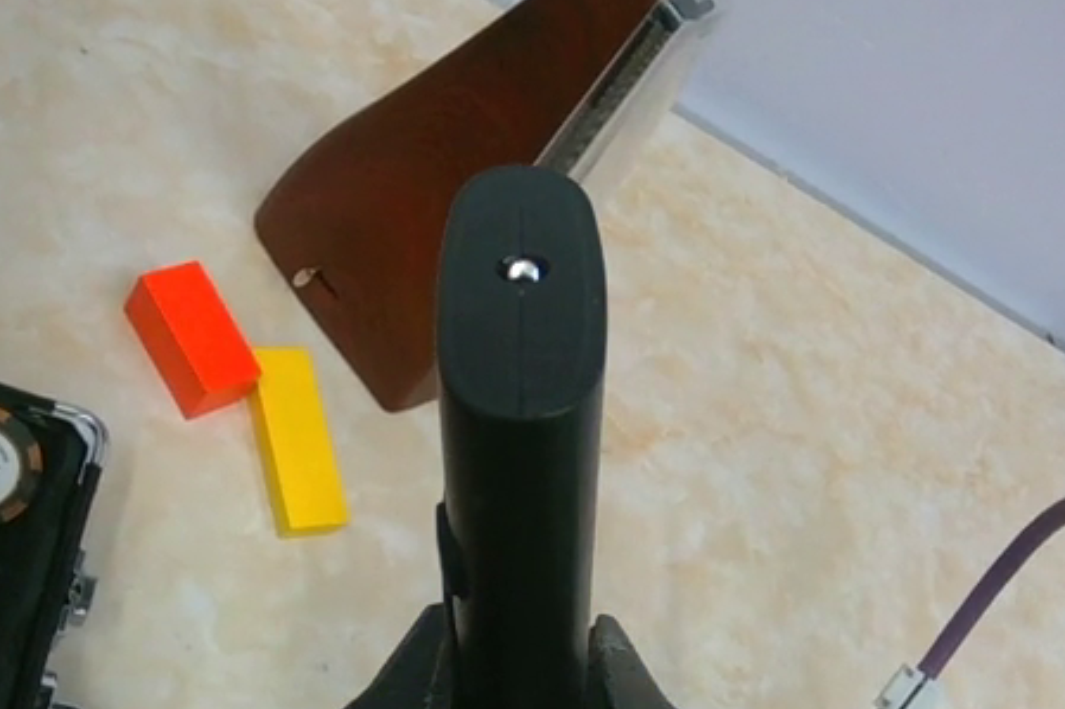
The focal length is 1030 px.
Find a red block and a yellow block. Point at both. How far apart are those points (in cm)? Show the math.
Red block: pixel (179, 316), depth ≈ 37.4 cm
Yellow block: pixel (297, 446), depth ≈ 39.5 cm
Difference across the image ≈ 6.1 cm
Depth difference = 39.5 - 37.4 = 2.1 cm
Straight-line distance = √(difference across the image² + depth difference²) = √(6.1² + 2.1²) = 6.5 cm
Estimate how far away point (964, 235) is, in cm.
79.3
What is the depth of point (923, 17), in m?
0.625
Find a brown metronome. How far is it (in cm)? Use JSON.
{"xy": [549, 93], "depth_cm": 33.5}
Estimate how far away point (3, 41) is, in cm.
40.0
